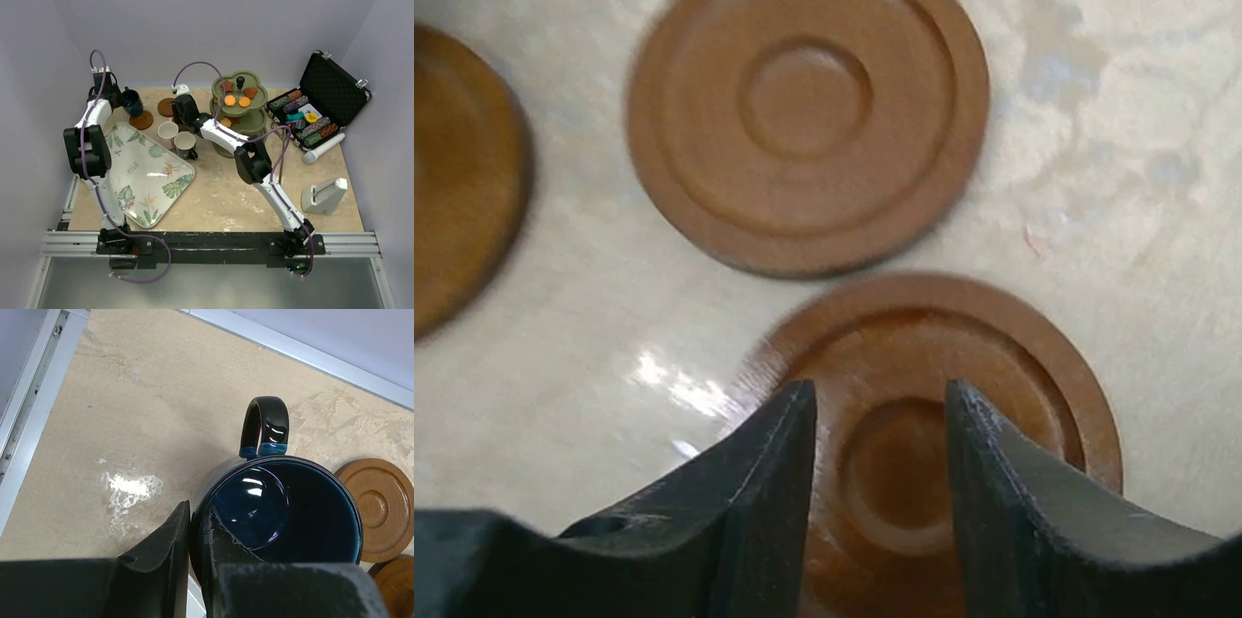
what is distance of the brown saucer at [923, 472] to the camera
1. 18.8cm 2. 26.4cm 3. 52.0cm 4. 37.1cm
1. 18.8cm

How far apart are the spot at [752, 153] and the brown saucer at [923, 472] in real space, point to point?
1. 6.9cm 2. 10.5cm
2. 10.5cm

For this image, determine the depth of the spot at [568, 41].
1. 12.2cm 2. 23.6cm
2. 23.6cm

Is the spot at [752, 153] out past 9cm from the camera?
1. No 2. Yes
2. Yes

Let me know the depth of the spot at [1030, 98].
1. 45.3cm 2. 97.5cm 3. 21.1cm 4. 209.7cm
3. 21.1cm

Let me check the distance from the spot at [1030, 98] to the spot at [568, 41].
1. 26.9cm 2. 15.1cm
2. 15.1cm

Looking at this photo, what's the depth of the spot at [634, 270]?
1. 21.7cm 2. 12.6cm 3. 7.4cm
1. 21.7cm

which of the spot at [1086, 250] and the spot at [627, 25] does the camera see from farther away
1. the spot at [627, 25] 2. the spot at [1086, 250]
1. the spot at [627, 25]

